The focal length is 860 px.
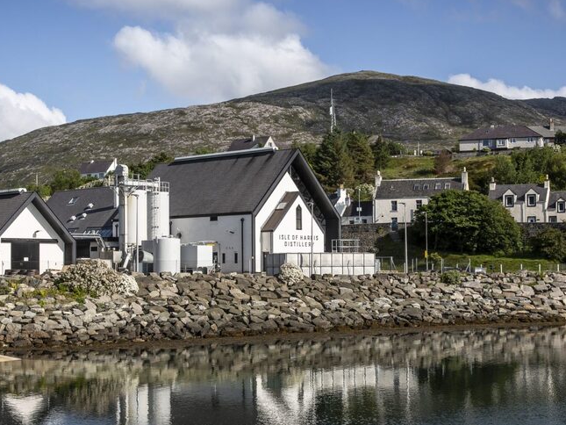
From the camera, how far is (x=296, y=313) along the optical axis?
1830 inches

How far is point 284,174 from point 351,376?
2611 centimetres

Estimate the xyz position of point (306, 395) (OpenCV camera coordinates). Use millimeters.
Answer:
(779, 6015, 28239)

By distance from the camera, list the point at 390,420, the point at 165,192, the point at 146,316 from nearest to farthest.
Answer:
the point at 390,420
the point at 146,316
the point at 165,192

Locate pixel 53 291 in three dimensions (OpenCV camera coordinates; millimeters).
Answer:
(-11423, 3920, 42977)

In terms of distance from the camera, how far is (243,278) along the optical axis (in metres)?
49.0

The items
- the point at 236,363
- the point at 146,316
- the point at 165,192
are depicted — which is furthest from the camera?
the point at 165,192

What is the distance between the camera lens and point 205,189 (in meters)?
59.7

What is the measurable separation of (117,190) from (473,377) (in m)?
30.0

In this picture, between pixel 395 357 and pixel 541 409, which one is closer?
pixel 541 409

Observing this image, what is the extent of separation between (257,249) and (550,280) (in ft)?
63.3

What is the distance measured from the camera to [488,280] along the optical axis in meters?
55.2

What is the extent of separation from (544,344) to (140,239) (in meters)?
25.7

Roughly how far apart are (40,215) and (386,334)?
2212cm

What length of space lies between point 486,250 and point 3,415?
2142 inches

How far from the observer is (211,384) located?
99.3ft

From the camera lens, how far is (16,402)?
26.1 meters

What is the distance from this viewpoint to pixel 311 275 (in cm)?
5359

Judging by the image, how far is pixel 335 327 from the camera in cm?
4689

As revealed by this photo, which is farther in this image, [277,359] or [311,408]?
[277,359]

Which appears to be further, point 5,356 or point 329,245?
point 329,245

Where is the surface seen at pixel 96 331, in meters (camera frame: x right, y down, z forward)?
(-8.69, 5.55, 40.18)

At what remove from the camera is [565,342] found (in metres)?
42.6
